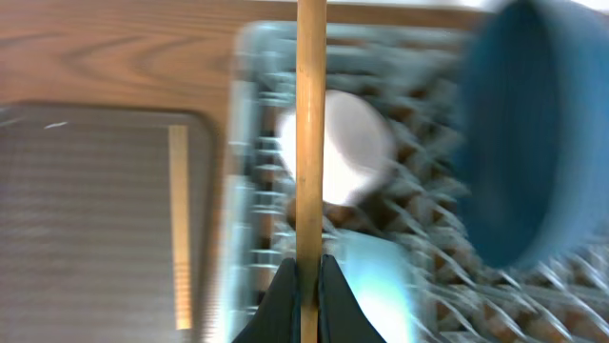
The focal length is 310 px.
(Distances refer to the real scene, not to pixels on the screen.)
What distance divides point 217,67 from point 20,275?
341mm

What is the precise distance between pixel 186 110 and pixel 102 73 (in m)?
0.129

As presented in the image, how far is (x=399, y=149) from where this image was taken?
0.387 meters

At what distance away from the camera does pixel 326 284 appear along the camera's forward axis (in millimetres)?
77

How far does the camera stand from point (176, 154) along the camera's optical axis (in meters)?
0.387

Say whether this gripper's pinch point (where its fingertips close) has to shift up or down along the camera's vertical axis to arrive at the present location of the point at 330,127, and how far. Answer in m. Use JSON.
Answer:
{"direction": "up", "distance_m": 0.073}

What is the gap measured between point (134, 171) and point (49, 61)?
20.1cm

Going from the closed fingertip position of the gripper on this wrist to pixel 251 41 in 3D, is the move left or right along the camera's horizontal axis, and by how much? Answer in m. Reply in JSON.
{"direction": "left", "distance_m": 0.052}

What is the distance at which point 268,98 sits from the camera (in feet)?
1.299

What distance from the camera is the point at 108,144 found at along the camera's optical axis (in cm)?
38.8

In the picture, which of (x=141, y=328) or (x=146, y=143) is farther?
(x=146, y=143)

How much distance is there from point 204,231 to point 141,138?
0.144m

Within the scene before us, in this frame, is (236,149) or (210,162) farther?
(210,162)

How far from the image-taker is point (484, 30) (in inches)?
9.89

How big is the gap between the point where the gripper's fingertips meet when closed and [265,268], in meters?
0.273

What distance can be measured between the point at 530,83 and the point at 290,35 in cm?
22.6

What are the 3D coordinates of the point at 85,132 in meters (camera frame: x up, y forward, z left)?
(0.047, 0.390, 0.275)

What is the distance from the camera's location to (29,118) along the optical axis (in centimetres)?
39.0

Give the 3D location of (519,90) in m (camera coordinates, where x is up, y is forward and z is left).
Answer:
(0.065, 0.251, -0.179)

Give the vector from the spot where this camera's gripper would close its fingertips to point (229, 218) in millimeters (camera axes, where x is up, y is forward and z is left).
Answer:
(-9, 183, 64)

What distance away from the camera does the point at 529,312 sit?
0.345 m

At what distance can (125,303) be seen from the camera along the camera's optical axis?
1.146ft

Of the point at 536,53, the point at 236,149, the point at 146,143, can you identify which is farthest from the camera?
the point at 146,143

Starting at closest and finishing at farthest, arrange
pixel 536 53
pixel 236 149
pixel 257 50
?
pixel 536 53 < pixel 236 149 < pixel 257 50

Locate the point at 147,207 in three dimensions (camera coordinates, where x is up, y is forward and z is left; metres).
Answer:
(-0.045, 0.373, 0.188)

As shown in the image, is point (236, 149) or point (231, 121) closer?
point (236, 149)

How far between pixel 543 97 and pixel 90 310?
48.6 centimetres
